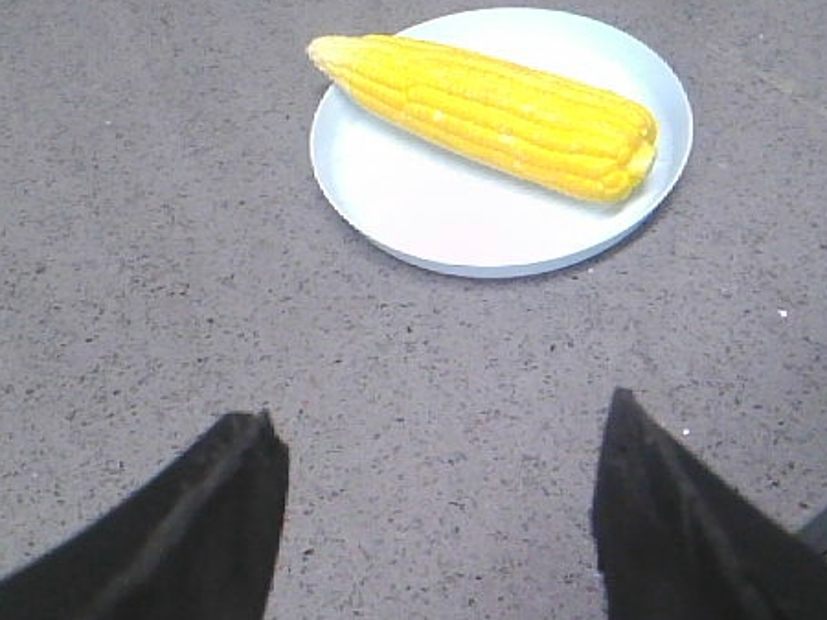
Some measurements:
(1) Turning the picture 90 degrees anticlockwise into portrait, which half would hold the corn, the top or bottom?
Solution: top
(2) I want a half-size crop that includes the corn. Which half do I discard, right or left?
Solution: left
